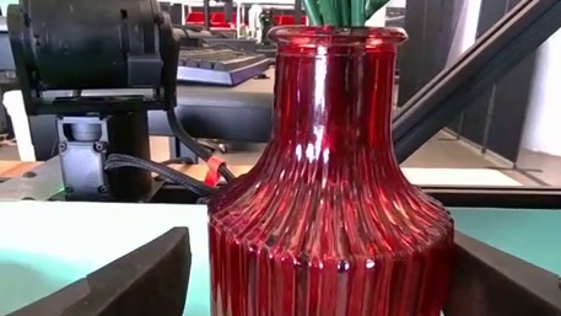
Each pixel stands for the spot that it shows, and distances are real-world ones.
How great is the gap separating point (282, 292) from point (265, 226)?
0.53 inches

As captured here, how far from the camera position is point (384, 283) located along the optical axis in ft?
0.251

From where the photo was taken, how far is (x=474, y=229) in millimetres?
208

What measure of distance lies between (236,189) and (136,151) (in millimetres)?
180

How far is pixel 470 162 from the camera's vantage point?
332.2cm

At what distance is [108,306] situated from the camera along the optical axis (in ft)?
0.205

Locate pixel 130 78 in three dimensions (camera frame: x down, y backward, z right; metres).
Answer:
(-0.045, -0.226, -0.085)

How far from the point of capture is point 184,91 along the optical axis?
493 mm

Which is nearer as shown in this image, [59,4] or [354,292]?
[354,292]

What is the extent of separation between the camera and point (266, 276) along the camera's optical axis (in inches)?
3.10

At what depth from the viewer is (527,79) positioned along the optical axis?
3.227 metres

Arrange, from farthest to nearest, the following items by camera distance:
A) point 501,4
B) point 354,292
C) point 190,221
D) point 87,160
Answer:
point 501,4 > point 87,160 > point 190,221 > point 354,292

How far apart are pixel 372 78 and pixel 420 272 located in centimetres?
4.1

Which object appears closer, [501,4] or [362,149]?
[362,149]

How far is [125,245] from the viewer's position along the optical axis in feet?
0.646

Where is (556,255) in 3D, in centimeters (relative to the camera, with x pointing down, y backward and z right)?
(5.1, -20.5, 14.4)

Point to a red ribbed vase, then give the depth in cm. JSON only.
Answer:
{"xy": [330, 233], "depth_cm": 7.8}

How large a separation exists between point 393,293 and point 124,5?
8.21 inches
